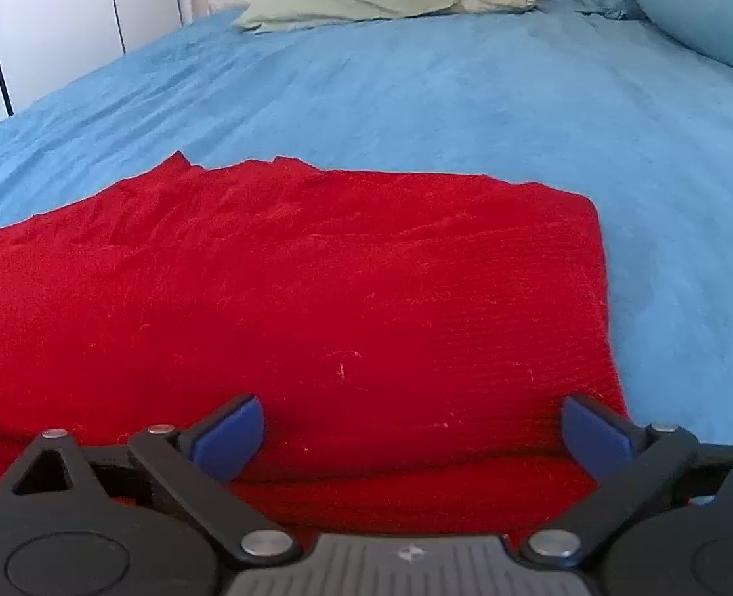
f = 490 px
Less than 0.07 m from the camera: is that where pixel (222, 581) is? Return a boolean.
True
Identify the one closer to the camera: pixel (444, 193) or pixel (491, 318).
Pixel (491, 318).
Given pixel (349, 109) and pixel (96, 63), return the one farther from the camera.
Pixel (96, 63).
